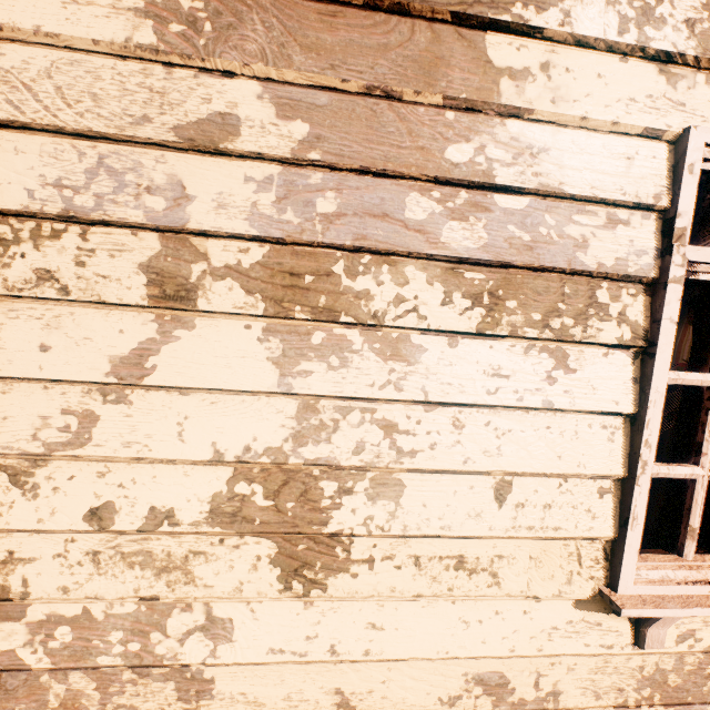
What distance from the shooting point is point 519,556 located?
1167 mm

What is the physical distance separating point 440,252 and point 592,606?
1306 mm

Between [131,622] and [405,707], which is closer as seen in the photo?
[131,622]

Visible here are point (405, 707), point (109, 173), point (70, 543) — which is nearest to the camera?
point (109, 173)

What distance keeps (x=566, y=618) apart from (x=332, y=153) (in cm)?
166

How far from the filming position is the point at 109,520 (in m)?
1.00

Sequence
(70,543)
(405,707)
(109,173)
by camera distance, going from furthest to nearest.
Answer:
(405,707), (70,543), (109,173)

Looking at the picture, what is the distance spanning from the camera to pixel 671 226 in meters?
1.07

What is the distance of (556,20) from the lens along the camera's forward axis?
0.99 m

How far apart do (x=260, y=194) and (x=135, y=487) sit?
0.89m

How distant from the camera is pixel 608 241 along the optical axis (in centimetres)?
108

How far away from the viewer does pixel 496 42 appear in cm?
100

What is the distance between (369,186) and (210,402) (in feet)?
2.49

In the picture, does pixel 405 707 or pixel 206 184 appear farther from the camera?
pixel 405 707

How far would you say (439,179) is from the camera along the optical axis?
3.30ft

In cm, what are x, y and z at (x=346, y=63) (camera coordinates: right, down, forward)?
(-2, -78, 95)

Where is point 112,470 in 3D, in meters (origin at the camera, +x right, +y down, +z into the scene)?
(-0.69, 0.33, 1.01)

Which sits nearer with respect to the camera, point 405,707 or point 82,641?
point 82,641

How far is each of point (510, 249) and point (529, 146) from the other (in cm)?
29

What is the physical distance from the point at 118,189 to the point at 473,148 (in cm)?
97

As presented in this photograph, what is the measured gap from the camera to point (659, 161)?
3.53ft

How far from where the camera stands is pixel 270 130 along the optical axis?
95cm

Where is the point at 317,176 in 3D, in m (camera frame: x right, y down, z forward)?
(-0.10, -0.49, 0.98)
